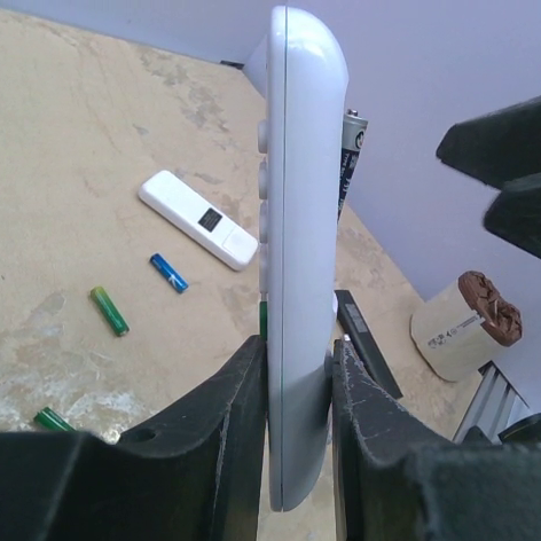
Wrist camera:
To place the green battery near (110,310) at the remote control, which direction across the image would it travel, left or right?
right
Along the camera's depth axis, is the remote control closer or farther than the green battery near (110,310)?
closer
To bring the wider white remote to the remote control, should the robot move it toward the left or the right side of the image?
right
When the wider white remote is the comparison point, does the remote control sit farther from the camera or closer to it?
closer
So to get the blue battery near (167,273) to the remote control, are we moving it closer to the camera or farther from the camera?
closer
